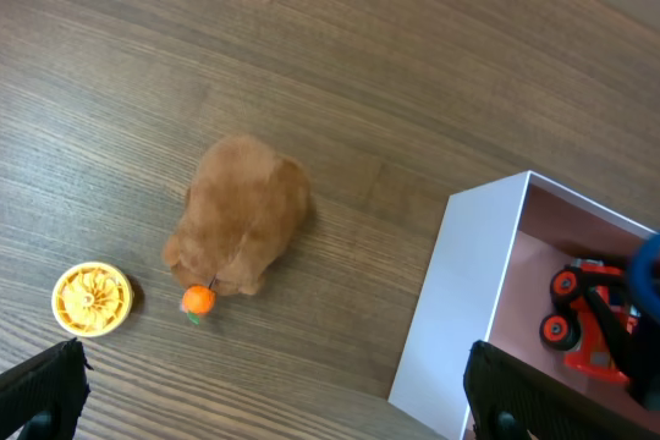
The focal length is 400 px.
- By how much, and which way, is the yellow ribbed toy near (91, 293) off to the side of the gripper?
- left by 12.4 centimeters
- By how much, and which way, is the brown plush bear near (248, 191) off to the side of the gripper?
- left by 1.7 centimeters
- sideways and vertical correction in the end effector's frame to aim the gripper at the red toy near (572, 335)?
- right by 25.0 centimeters, down by 16.2 centimeters
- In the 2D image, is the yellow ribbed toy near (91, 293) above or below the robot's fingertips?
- above
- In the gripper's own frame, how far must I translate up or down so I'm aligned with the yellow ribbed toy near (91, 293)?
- down by 8.7 centimeters
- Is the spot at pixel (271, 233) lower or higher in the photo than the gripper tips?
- higher
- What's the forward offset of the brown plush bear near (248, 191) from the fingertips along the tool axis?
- about 15.0 centimeters
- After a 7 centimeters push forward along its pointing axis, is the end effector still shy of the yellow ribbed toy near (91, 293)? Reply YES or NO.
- YES
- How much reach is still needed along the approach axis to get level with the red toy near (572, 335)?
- about 18.7 centimeters
